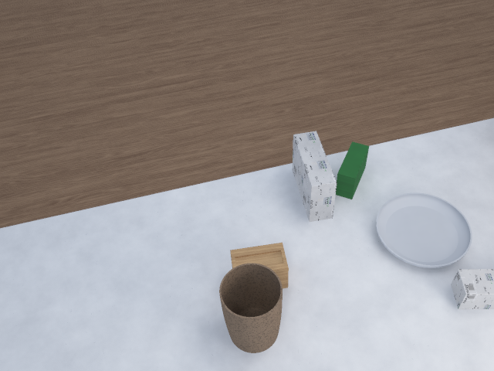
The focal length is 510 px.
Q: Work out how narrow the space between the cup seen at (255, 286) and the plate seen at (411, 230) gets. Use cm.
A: 23.8
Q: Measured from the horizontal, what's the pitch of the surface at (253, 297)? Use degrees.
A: 86
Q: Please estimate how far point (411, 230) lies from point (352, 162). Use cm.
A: 17.1
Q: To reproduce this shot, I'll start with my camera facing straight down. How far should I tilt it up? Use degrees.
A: 42
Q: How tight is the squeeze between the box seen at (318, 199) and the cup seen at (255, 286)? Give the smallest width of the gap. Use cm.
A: 20.0
